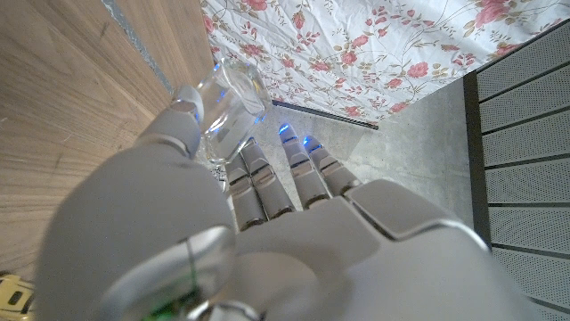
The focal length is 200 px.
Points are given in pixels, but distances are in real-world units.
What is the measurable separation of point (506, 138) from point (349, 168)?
2.766ft

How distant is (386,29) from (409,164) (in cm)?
84.0

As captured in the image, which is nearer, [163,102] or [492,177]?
[163,102]

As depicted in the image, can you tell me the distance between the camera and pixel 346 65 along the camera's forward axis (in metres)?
0.661

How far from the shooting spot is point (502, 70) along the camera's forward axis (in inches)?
44.03

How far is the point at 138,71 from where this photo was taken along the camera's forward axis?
321mm

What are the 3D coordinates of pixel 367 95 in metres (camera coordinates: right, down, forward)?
(0.357, -0.262, 0.820)

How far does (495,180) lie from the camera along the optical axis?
108.6cm

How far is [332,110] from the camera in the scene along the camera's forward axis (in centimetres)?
98.4

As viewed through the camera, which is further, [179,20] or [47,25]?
[179,20]

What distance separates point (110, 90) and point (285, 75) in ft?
1.964

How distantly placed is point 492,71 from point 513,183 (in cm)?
60.5

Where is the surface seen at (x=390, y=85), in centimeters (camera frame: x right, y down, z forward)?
(40.0, -26.7, 72.6)

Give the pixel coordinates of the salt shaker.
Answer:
[227,102]

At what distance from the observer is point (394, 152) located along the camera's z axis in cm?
114.1

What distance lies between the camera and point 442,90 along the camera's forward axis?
49.76 inches

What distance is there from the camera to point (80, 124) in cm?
23.4

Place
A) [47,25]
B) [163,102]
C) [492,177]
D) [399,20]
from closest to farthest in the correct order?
[47,25], [163,102], [399,20], [492,177]
